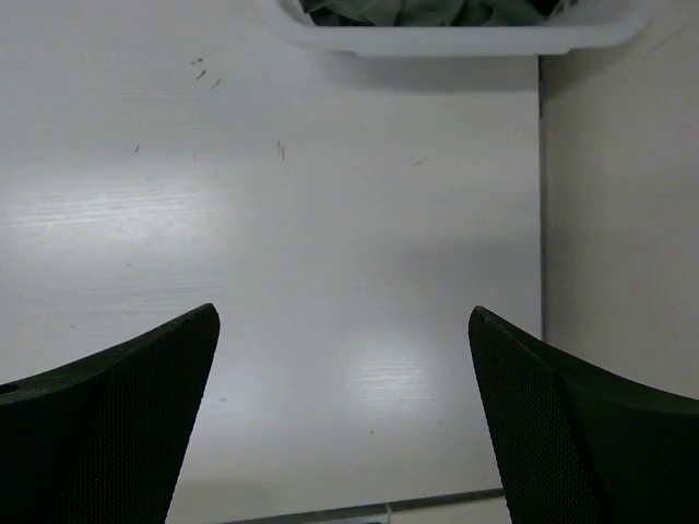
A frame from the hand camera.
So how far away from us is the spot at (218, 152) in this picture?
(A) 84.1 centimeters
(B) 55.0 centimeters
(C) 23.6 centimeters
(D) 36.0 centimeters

(D)

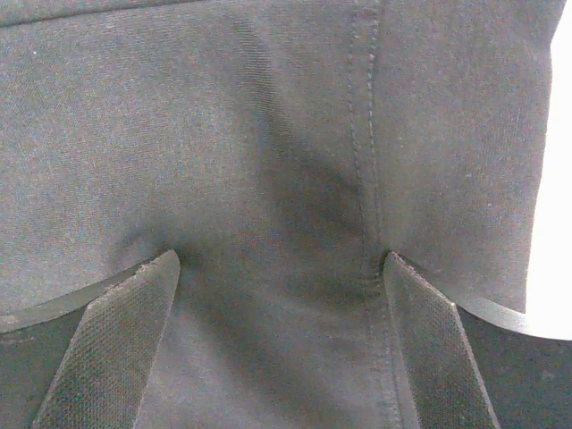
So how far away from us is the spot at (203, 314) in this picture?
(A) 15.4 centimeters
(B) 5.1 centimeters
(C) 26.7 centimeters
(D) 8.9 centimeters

(A)

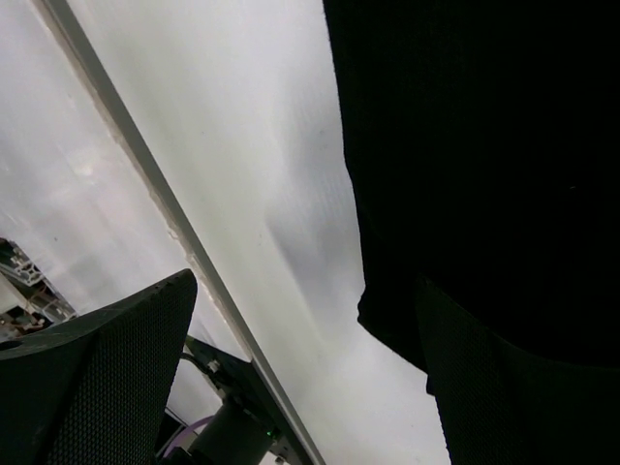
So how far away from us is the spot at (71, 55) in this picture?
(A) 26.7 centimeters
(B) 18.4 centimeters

(B)

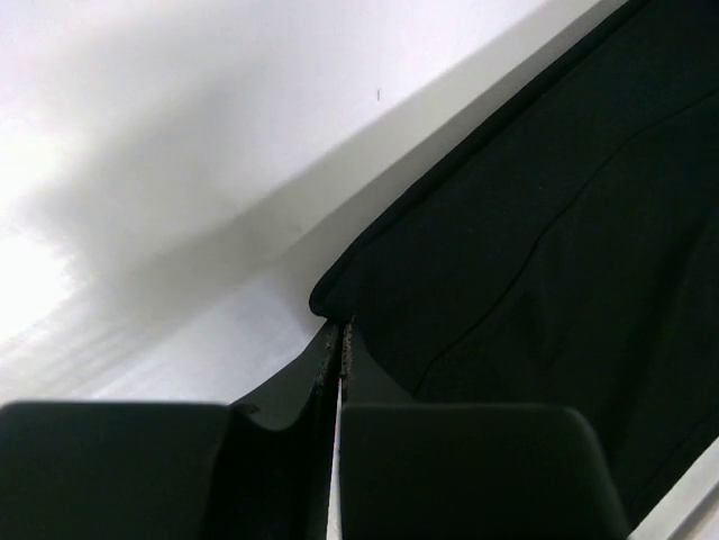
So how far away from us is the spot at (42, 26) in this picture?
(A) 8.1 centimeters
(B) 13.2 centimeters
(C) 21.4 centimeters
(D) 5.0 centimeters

(B)

